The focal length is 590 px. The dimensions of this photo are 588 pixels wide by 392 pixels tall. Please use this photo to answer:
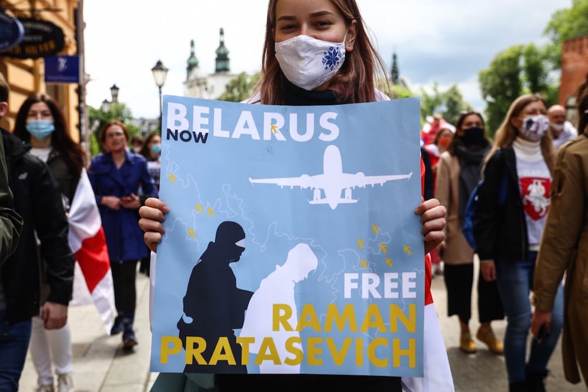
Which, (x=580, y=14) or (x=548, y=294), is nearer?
(x=548, y=294)

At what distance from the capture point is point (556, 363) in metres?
4.66

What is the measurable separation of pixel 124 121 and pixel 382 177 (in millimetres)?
6463

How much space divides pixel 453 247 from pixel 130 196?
3.05 m

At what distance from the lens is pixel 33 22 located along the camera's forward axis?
9.62 metres

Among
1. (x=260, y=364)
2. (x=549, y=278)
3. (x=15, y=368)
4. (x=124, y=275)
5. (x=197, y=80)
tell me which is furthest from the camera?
(x=197, y=80)

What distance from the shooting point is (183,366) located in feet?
4.76

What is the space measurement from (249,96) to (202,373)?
0.92 m

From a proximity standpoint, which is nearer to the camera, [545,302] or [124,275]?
[545,302]

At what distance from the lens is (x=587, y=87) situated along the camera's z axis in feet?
10.1

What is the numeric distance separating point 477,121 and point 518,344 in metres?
2.40

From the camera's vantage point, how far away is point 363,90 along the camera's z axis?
176 centimetres

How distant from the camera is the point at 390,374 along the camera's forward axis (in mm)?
1465

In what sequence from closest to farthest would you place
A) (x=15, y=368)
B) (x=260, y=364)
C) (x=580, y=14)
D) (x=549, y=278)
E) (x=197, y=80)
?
(x=260, y=364) → (x=15, y=368) → (x=549, y=278) → (x=580, y=14) → (x=197, y=80)

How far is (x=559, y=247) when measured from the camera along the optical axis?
2.87m

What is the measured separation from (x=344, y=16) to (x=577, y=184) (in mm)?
1644

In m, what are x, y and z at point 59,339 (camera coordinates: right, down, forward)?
(-1.56, 0.95, 3.94)

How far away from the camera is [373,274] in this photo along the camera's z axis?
1.48 meters

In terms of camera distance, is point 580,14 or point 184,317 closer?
point 184,317

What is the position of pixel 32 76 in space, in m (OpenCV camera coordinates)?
(-6.63, -3.02, 15.01)

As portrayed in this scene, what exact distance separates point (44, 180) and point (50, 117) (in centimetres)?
151

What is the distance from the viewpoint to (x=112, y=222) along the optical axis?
18.6 feet

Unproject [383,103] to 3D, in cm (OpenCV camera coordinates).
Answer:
(23, -24, 152)
